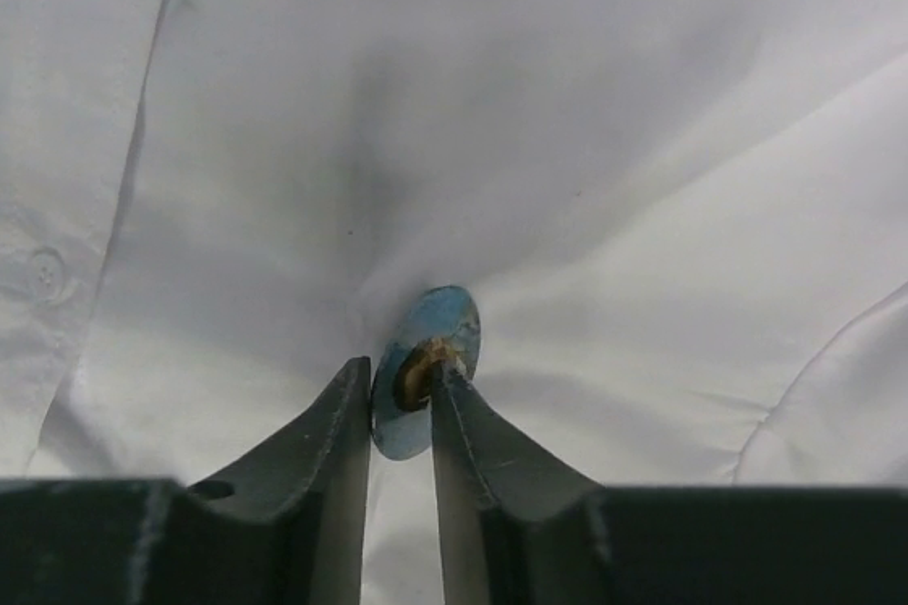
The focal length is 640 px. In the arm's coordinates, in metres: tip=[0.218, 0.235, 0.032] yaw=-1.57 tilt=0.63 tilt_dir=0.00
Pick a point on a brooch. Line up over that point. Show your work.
Brooch: pixel (431, 350)
Where the gripper would land: (400, 375)
Gap right in the image ≈ 0.008 m
Gap up in the image ≈ 0.008 m
Image right, in the arm's axes = (cos(yaw), sin(yaw)) = (cos(-1.57), sin(-1.57)) = (0.001, -1.000)
Image up, in the arm's axes = (-sin(yaw), cos(yaw)) = (1.000, 0.001)
Move = gap right × image right + gap up × image up = 0.008 × (0.001, -1.000) + 0.008 × (1.000, 0.001) = (0.008, -0.008) m
Goal = tip + move = (0.218, 0.235) + (0.008, -0.008) = (0.226, 0.227) m
Distance to move = √(0.008² + (-0.008)²) = 0.011 m
Lined up to begin with (within 0.02 m)? 0.011 < 0.02, so yes
